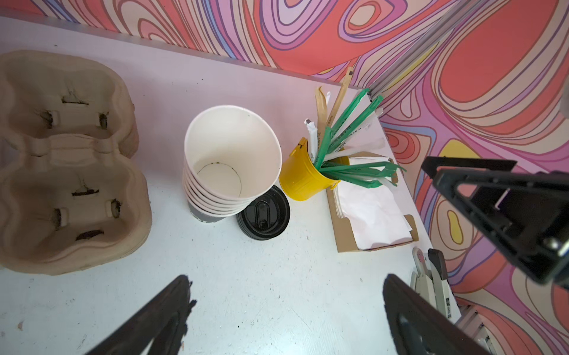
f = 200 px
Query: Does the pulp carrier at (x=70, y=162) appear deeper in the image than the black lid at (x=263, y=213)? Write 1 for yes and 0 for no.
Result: 0
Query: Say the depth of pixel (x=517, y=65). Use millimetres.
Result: 472 millimetres.
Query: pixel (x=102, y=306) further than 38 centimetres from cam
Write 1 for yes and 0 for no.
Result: 0
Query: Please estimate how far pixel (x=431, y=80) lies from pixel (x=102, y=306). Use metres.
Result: 0.89 metres.
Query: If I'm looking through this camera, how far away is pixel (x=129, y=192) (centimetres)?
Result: 22 centimetres.
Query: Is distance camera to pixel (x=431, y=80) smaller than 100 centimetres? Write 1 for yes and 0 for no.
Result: 1
